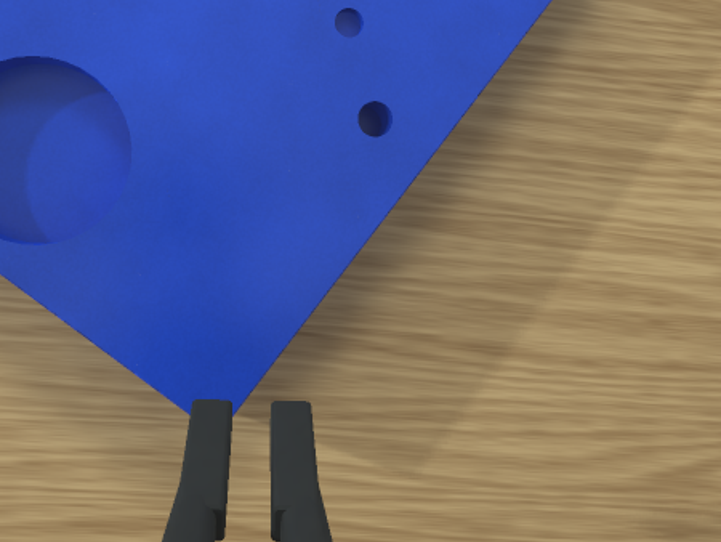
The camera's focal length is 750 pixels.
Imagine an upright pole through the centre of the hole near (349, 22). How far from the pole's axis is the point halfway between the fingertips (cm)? 9.2
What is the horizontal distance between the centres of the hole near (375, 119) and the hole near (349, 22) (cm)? 2.5
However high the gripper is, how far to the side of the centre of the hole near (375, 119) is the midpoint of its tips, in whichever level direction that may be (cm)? 7.3
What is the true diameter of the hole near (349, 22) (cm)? 0.7
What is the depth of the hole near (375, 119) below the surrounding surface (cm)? 1.1
